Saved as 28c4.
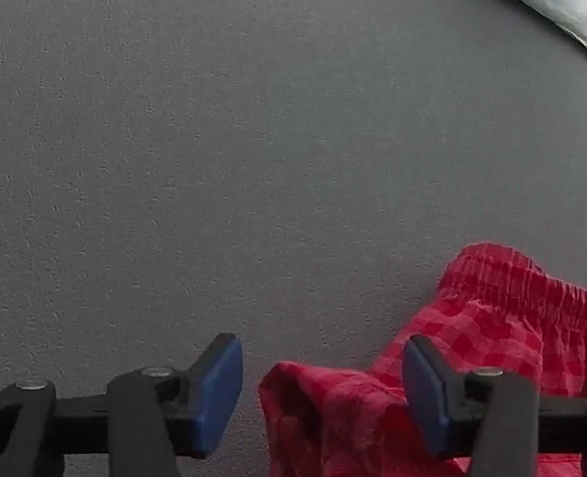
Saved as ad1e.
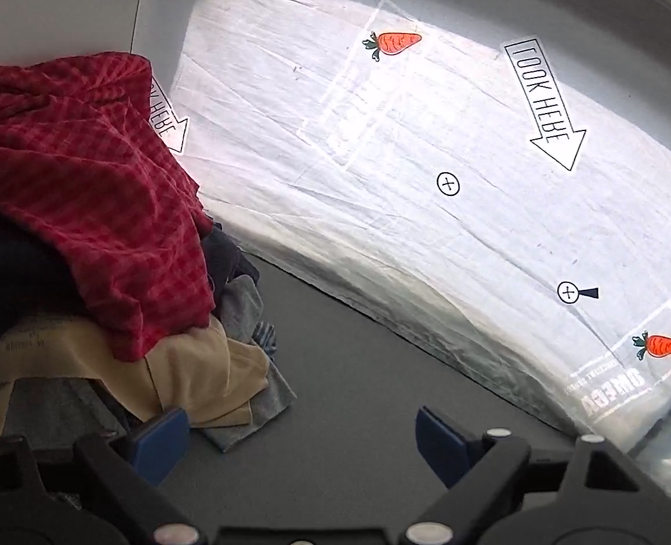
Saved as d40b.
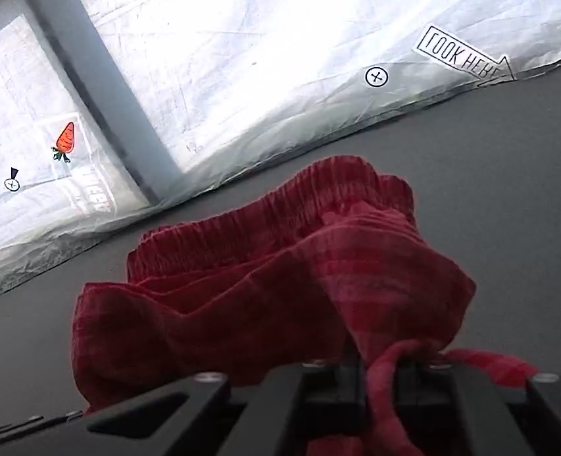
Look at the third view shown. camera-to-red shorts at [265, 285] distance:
14 cm.
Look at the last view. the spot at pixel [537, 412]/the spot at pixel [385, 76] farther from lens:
The spot at pixel [385, 76].
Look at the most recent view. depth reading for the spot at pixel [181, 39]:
56 cm.
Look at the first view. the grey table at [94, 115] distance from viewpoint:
26 cm.
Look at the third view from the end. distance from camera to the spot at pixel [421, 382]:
12 cm.
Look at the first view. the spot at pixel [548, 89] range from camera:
37 cm.
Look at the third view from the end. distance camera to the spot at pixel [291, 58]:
31 cm.
